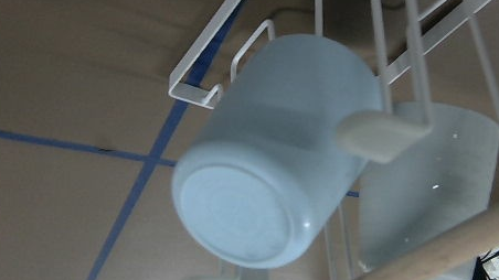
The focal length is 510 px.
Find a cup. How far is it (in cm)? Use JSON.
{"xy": [264, 175], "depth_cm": 17.5}
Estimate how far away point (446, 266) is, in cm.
19.0
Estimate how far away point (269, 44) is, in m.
0.219
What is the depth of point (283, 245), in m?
0.187
